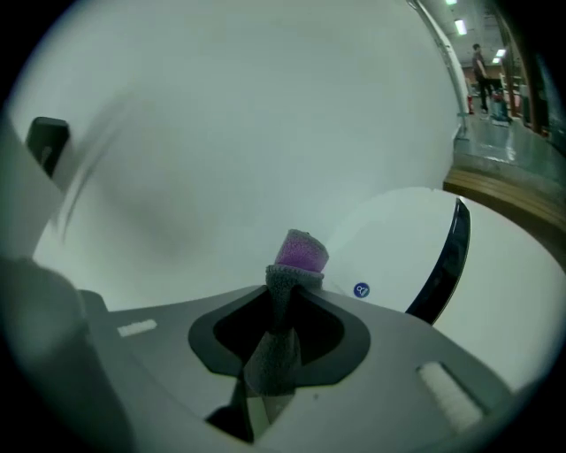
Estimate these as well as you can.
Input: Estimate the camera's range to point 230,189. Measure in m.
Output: ~0.220 meters.
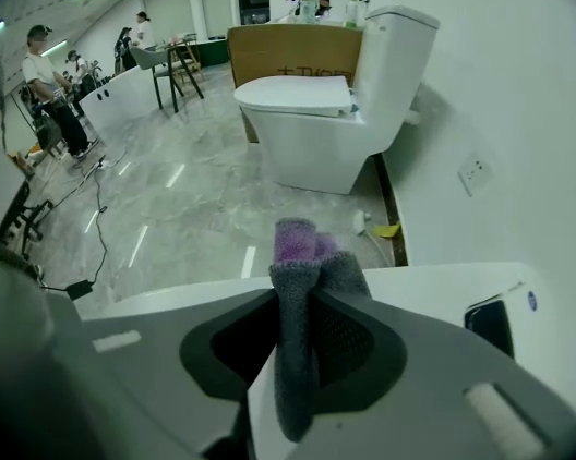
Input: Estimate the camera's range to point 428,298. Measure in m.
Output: ~0.107 meters.
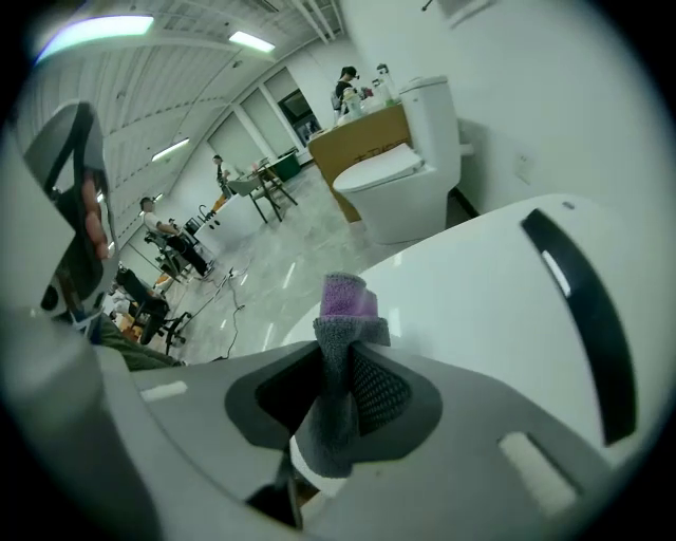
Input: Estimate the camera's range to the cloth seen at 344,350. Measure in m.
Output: ~0.095 meters.
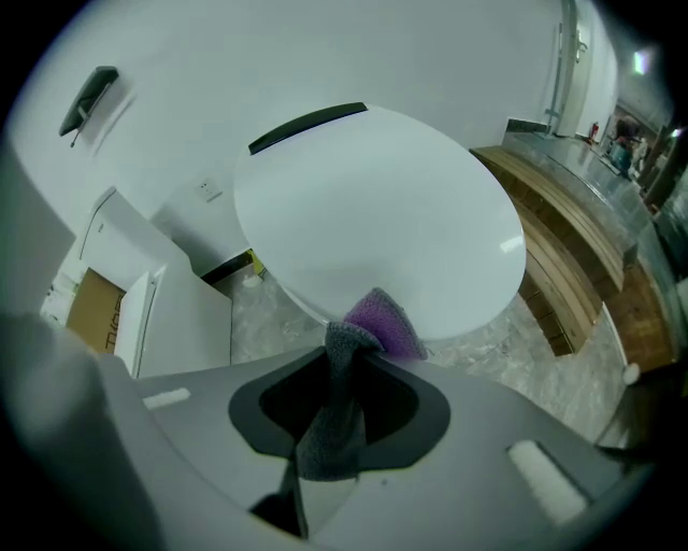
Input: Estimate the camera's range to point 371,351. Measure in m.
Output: ~0.095 meters.
